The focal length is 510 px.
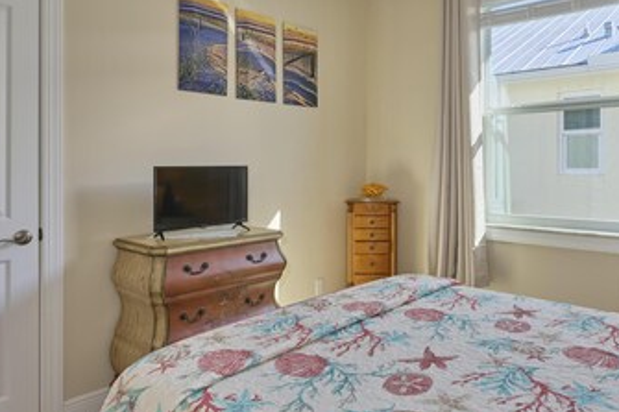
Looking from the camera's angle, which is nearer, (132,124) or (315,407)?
(315,407)

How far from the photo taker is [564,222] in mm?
3080

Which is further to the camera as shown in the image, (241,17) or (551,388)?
(241,17)

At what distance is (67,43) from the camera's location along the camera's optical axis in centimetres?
250

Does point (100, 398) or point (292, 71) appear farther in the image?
point (292, 71)

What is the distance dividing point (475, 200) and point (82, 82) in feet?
7.86

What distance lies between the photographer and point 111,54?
265cm

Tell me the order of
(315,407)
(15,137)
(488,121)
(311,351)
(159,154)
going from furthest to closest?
(488,121) → (159,154) → (15,137) → (311,351) → (315,407)

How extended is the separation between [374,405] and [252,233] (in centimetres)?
171

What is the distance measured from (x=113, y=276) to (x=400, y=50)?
8.21ft

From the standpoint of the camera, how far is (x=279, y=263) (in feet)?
9.57

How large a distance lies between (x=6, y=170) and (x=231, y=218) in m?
1.07

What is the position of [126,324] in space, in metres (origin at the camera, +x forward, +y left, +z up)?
(2.73, 0.89, -0.57)

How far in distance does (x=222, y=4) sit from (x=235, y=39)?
0.22 m

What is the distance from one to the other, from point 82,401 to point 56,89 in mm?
1496

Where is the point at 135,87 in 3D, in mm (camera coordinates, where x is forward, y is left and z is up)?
(2745, 902, 638)

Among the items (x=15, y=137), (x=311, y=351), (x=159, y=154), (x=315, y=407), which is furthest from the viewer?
(x=159, y=154)

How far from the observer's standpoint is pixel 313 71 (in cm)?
360

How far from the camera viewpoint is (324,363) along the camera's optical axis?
1447 mm

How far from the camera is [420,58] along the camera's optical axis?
364 cm

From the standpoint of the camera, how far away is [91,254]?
106 inches

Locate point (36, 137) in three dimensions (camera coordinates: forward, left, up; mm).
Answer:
(2454, 1234, 329)

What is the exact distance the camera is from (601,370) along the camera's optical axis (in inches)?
53.0
